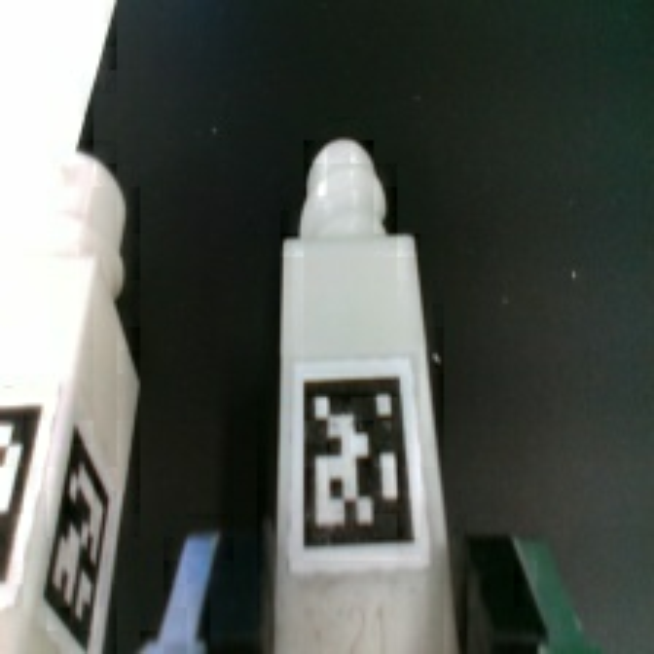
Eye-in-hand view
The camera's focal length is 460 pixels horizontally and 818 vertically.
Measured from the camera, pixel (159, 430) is 12 cm away.
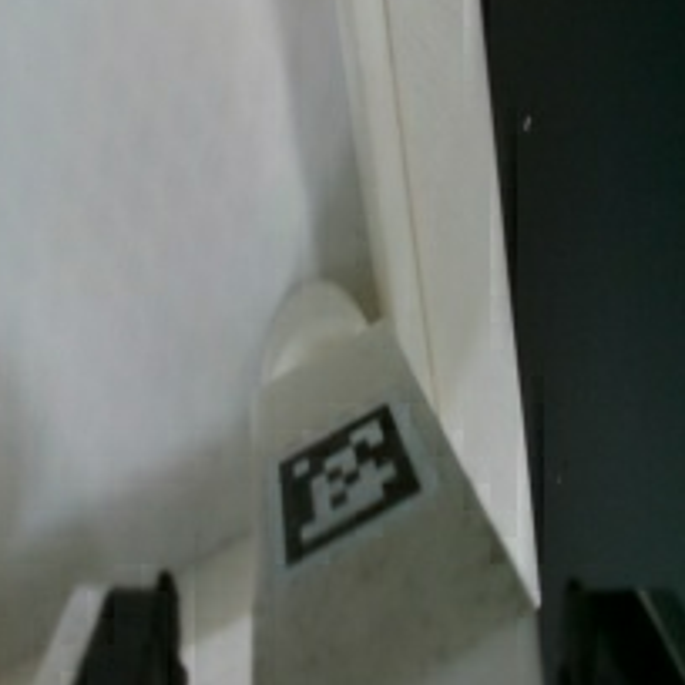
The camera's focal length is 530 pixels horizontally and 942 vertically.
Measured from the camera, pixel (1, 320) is 13 cm away.
